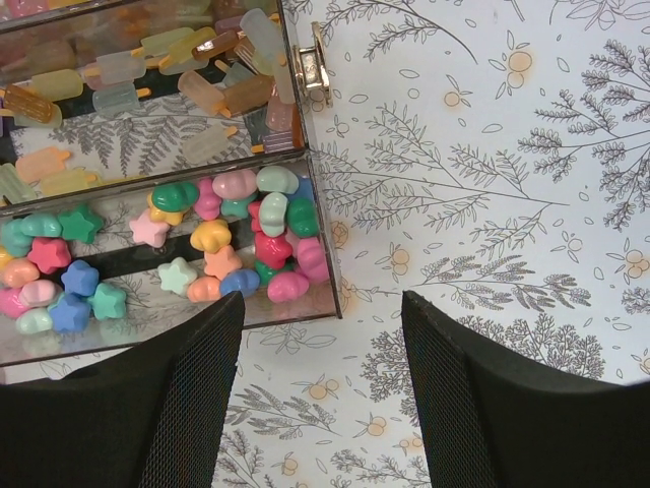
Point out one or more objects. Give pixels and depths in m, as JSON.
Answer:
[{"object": "box", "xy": [153, 153], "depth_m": 0.244}, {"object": "worktop", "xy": [508, 203], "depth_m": 0.239}]

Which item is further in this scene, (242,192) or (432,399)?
(242,192)

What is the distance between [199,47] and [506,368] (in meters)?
0.216

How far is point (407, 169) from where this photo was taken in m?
0.239

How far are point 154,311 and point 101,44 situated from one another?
0.537 feet

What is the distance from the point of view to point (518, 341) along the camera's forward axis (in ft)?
0.837

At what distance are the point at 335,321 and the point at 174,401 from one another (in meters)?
0.182

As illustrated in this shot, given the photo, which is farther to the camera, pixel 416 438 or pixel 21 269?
pixel 416 438

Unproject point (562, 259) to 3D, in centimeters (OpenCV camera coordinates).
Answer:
(14.6, 0.7, 24.4)

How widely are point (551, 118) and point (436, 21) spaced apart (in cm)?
8.7

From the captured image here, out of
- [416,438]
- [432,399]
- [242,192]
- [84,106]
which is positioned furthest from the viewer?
[416,438]

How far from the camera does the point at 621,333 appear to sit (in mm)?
251

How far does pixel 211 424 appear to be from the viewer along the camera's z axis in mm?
108

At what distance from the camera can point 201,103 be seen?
231 millimetres

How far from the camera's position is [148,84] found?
0.235 metres

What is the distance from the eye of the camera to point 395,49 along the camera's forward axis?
0.744 feet

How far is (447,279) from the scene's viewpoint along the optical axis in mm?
250

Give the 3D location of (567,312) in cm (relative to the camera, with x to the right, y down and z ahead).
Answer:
(15.3, 4.1, 25.0)
